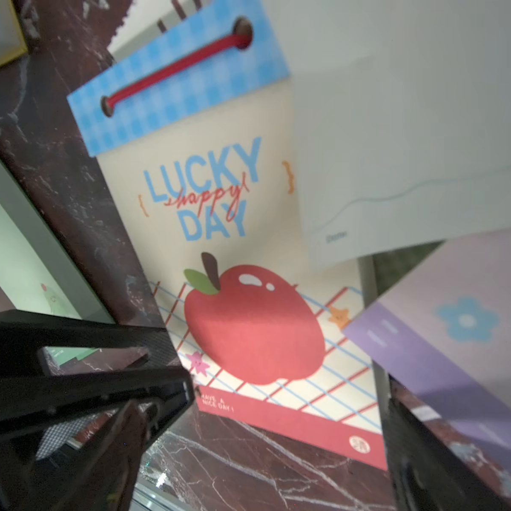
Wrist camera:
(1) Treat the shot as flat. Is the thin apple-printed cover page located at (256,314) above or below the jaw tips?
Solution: Above.
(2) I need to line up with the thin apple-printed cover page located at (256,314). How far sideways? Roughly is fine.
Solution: 2mm left.
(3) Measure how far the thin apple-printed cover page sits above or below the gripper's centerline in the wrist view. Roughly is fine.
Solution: 21mm up.
